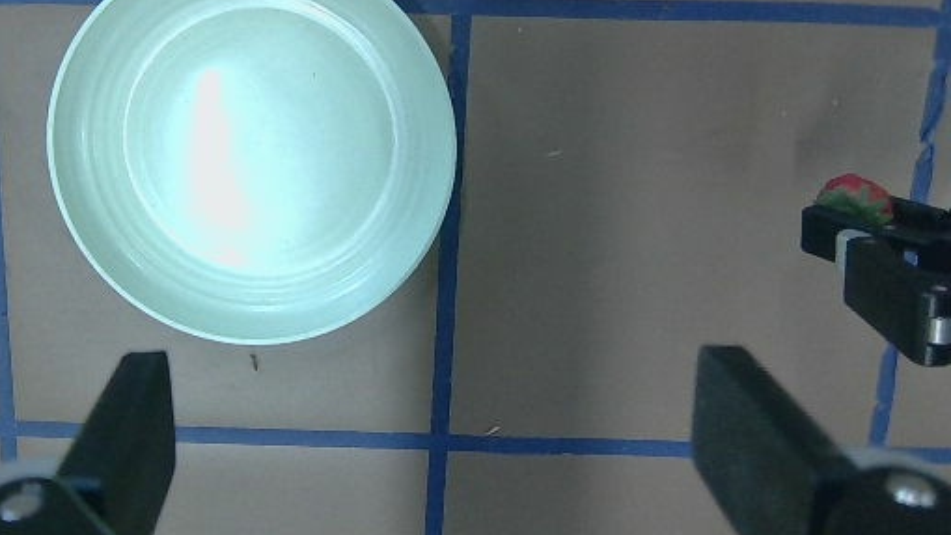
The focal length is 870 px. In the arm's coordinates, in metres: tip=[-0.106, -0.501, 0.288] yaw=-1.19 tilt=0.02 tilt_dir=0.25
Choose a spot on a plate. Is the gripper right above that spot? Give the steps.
Plate: pixel (252, 116)
Going straight down, the gripper lands at: (403, 135)
Offset right in the image ≈ -0.074 m
Offset up in the image ≈ 0.010 m
Image right, in the arm's axes = (cos(yaw), sin(yaw)) = (cos(-1.19), sin(-1.19)) = (0.372, -0.928)
Image up, in the arm's axes = (-sin(yaw), cos(yaw)) = (0.928, 0.372)
Move = offset right × image right + offset up × image up = -0.074 × (0.372, -0.928) + 0.010 × (0.928, 0.372) = (-0.018, 0.072) m
Goal = tip + move = (-0.106, -0.501) + (-0.018, 0.072) = (-0.124, -0.429) m
Length of the move = √((-0.018)² + 0.072²) = 0.074 m
Lined up (within 0.02 m)? 0.074 ≥ 0.02, so no
